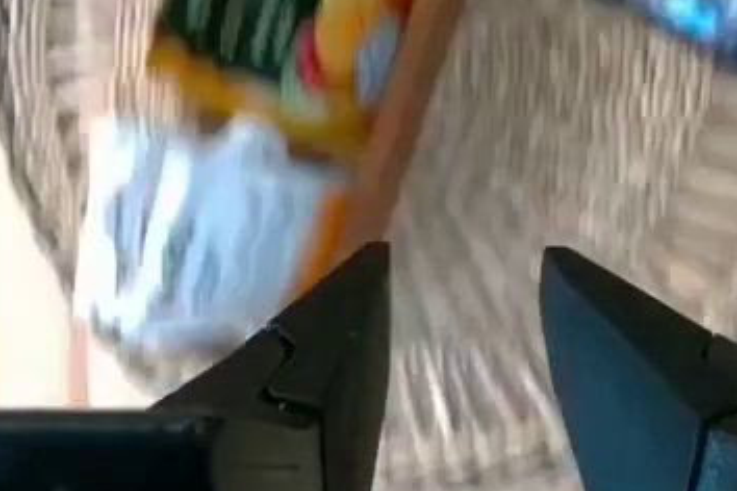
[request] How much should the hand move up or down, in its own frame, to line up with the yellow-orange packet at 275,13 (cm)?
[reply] up: 2.4 centimetres
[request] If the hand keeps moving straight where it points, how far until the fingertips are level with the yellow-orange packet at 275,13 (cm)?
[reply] 13.9 centimetres
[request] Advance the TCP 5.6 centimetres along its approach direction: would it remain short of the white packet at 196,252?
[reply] yes
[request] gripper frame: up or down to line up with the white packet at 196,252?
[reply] down
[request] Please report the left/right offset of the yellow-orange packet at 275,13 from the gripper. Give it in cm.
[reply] left: 5.9 centimetres
